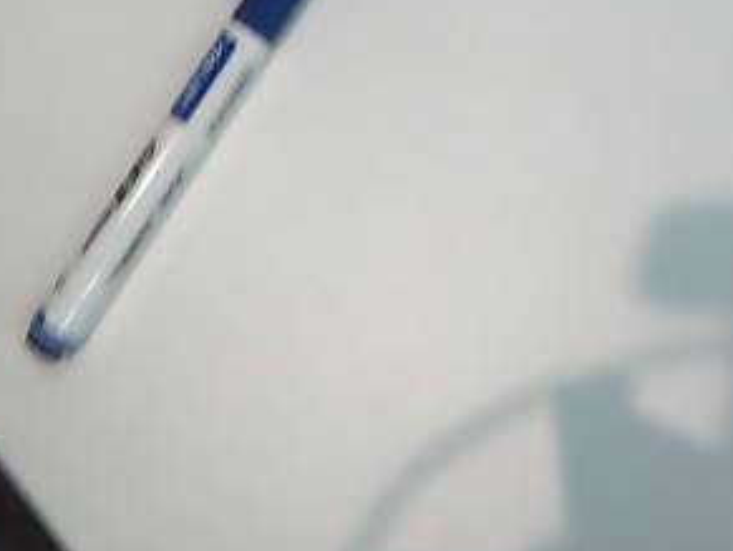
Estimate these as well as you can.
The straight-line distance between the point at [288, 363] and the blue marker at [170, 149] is 7.1 centimetres.
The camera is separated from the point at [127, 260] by 33.8 centimetres.
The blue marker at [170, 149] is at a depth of 33.1 centimetres.
